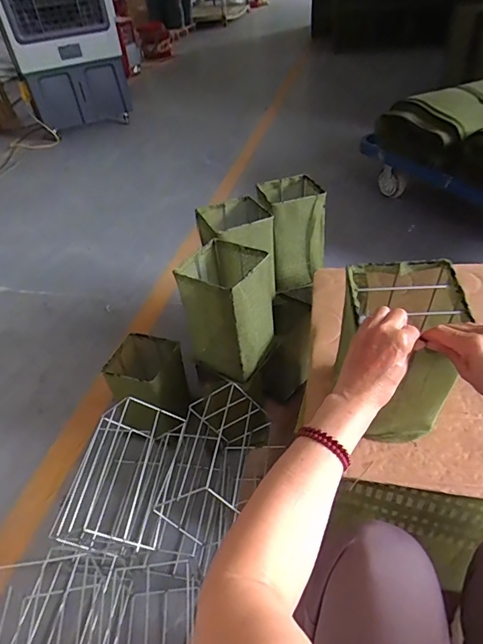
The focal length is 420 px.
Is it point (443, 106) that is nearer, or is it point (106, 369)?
point (106, 369)

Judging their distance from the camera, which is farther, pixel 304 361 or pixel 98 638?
pixel 304 361

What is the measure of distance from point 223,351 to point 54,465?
65.5 centimetres

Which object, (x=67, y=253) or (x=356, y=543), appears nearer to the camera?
(x=356, y=543)

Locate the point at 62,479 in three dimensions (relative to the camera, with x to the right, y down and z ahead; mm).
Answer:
(-489, 432, 1137)

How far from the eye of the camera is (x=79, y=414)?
4.206 ft

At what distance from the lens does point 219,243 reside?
2.842 ft

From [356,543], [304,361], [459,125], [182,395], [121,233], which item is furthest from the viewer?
[121,233]

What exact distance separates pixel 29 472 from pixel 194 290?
2.406 feet

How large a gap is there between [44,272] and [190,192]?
2.464ft

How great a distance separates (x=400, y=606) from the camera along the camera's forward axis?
0.397 m

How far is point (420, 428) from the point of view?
66.4 cm

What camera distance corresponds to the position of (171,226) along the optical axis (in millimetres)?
1824

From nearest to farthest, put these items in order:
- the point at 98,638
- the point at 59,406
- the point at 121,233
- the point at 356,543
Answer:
1. the point at 356,543
2. the point at 98,638
3. the point at 59,406
4. the point at 121,233

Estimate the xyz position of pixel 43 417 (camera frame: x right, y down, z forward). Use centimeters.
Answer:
(-58.3, 28.1, 122.3)

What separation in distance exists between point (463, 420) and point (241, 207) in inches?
25.63

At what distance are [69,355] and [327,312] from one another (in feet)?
2.960

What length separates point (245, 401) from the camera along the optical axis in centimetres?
86.8

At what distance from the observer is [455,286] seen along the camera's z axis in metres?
0.540

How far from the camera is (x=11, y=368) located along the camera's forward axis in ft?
4.199

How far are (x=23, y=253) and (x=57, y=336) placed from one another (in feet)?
2.491

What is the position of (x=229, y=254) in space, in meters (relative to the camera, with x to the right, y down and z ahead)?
(-0.026, -0.141, 0.872)

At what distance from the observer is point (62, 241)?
6.450 feet
